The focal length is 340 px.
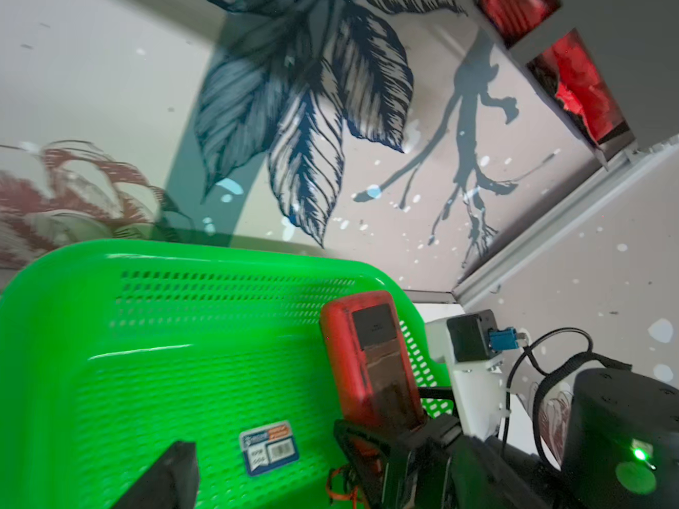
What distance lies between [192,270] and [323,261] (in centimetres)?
13.7

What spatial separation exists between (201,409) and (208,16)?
28.7 centimetres

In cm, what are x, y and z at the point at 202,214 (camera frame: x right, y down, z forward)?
(-14.6, -4.0, 36.2)

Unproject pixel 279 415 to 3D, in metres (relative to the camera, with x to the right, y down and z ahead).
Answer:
(-0.058, 0.144, 0.327)

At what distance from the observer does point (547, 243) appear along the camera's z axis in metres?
0.69

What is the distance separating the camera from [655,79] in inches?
7.32

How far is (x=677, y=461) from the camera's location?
0.16 metres

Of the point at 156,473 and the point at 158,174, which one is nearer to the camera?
the point at 156,473

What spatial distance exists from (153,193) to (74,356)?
0.15m

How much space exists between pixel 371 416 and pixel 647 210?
60.9 centimetres

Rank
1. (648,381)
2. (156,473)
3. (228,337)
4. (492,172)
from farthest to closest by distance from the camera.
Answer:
(492,172) → (228,337) → (648,381) → (156,473)

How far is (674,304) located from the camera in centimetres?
55.9

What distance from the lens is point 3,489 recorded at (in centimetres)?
13.9

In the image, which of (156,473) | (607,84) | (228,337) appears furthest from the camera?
(228,337)

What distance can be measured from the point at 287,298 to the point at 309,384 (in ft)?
0.30

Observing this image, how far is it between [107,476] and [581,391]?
0.30 meters

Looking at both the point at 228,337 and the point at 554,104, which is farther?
the point at 228,337

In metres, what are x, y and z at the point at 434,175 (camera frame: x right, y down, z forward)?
(0.134, -0.106, 0.496)

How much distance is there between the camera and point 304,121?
0.34m

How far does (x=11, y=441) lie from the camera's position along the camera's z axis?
5.84 inches

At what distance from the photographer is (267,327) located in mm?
371

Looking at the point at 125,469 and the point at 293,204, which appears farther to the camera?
the point at 293,204

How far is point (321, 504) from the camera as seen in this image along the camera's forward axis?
30.0cm
